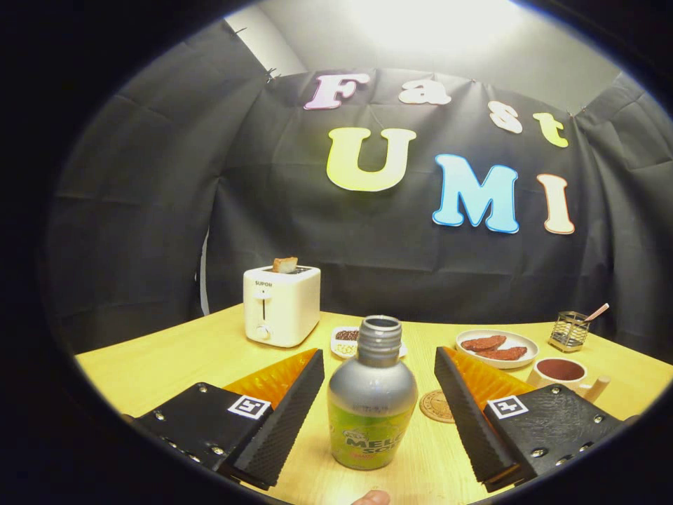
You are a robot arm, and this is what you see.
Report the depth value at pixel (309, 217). ~73.0 cm
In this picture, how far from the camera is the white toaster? ~40.4 cm
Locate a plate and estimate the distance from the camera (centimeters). (495, 346), 38.3 cm
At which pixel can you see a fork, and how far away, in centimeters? There isn't a fork in this view.
